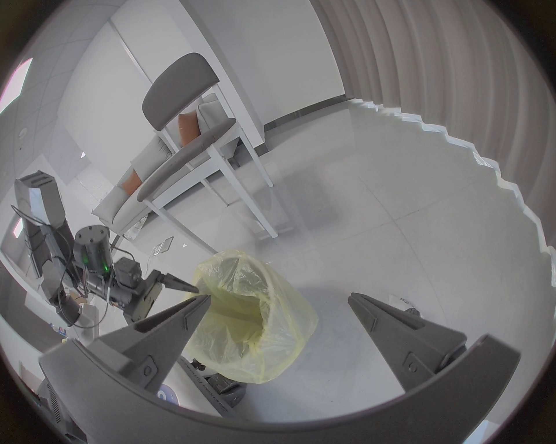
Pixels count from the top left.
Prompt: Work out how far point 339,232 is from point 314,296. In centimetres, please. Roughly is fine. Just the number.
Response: 24

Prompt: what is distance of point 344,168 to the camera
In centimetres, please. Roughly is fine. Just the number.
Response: 71

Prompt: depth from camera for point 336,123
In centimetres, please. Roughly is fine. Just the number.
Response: 113

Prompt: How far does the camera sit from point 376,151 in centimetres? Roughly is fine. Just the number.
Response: 69

